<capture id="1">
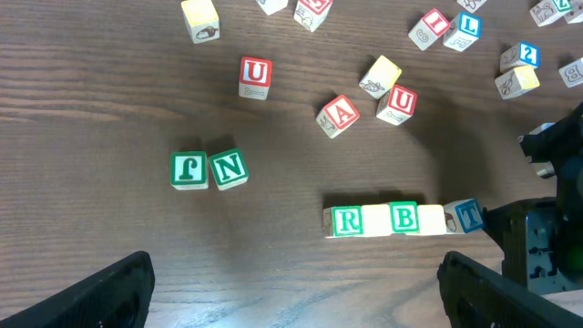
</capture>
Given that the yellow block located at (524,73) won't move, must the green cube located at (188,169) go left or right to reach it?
right
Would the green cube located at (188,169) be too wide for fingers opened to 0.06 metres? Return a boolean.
false
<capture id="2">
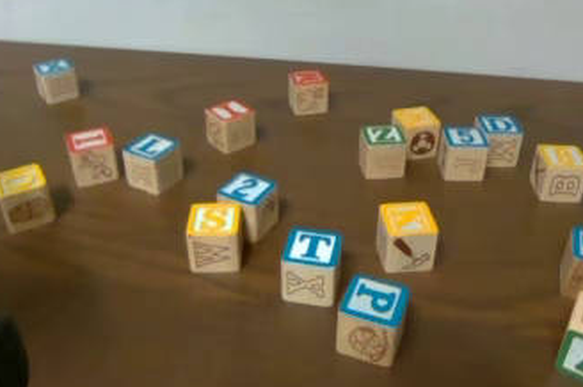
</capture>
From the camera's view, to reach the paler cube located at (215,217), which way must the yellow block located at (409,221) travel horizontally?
left
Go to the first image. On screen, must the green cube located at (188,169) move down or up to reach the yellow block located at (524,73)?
up
